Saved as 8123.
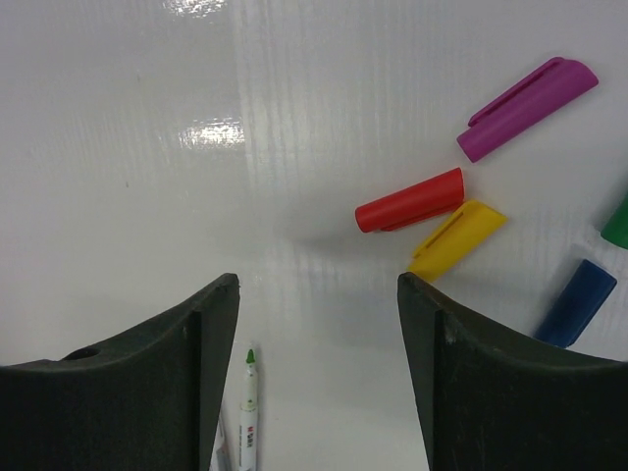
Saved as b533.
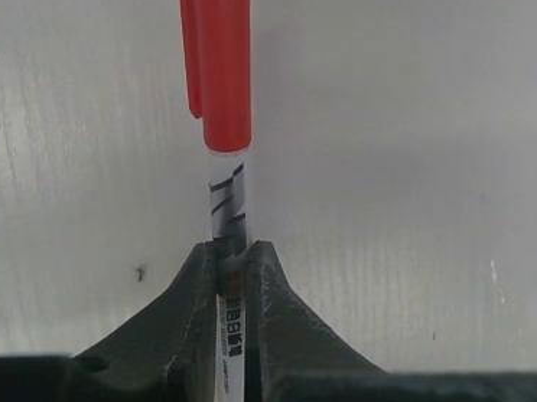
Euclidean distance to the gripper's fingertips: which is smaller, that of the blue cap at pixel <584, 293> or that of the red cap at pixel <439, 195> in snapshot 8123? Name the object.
The red cap.

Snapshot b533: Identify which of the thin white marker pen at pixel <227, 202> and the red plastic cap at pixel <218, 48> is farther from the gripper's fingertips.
The red plastic cap.

